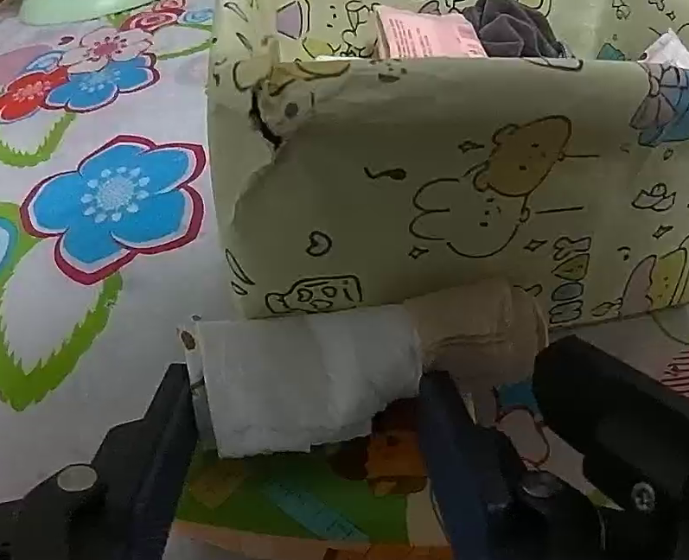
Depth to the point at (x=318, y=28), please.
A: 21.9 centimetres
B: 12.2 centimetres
A
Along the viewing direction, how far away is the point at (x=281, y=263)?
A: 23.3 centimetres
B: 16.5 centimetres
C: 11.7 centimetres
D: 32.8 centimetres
C
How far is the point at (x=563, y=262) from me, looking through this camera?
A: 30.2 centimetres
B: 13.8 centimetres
B
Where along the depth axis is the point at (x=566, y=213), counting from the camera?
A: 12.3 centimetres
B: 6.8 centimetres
A
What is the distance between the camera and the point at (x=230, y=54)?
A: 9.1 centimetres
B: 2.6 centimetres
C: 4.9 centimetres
A
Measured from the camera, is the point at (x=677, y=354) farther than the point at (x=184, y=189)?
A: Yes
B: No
B
